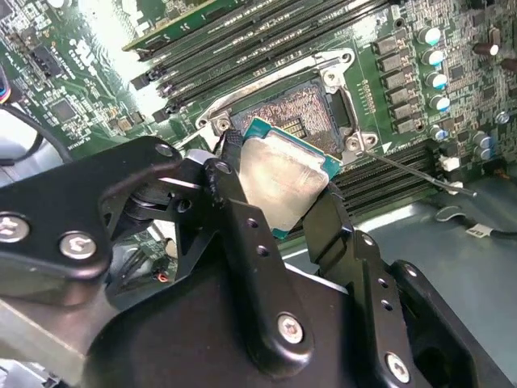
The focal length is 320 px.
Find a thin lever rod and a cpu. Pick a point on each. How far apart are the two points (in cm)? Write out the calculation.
Thin lever rod: at (420, 173), depth ~ 21.6 cm
Cpu: at (283, 179), depth ~ 14.2 cm
Gap in the image plane ~ 10.0 cm
Depth gap = 21.6 - 14.2 = 7.4 cm
Distance = sqrt(gap in the image plane**2 + depth gap**2) = sqrt(10.0**2 + 7.4**2) = 12.4 cm
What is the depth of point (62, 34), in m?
0.175
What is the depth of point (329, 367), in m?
0.066
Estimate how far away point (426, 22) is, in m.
0.176
